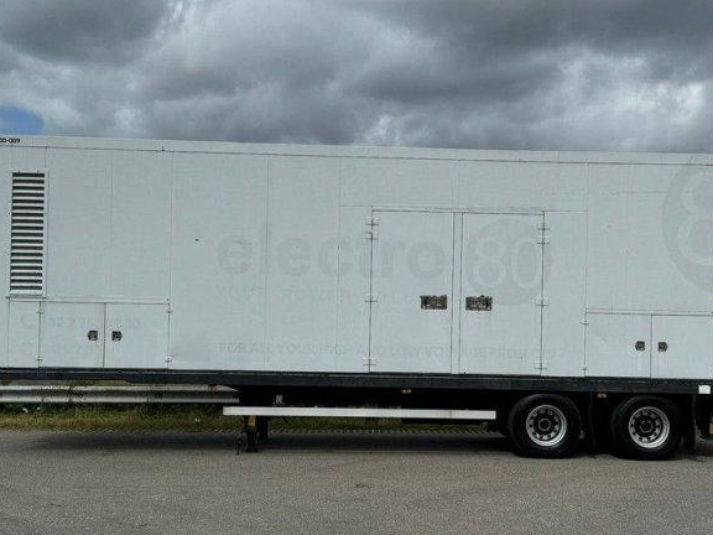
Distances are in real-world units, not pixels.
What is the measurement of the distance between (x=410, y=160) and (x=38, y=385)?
801 cm

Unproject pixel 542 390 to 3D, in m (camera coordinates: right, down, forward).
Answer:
(2.32, 1.54, 10.14)

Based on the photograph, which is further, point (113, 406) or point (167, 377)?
point (113, 406)

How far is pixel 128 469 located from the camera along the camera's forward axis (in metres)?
9.17

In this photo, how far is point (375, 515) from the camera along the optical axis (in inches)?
275

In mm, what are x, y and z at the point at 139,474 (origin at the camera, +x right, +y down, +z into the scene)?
(-2327, 2226, 8859)

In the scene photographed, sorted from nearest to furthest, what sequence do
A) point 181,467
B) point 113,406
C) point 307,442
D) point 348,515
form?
point 348,515 → point 181,467 → point 307,442 → point 113,406

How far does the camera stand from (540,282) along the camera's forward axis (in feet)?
33.4

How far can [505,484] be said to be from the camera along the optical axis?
27.6 ft

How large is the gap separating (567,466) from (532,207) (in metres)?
3.19

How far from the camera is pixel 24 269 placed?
10.2m

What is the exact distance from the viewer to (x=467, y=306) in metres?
10.2

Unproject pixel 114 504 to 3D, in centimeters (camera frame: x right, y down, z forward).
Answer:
(-216, 212, 739)

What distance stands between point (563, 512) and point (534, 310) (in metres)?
3.43

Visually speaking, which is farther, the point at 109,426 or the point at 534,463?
the point at 109,426

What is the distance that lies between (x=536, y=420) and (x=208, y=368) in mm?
4151

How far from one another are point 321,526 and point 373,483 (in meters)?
1.91

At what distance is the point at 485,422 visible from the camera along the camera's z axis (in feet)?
34.6

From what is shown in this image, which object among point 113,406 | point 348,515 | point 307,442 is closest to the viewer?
point 348,515

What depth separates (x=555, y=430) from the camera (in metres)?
10.2

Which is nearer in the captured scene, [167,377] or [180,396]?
[167,377]

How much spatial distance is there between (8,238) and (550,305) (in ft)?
21.9

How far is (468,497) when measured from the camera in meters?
7.77
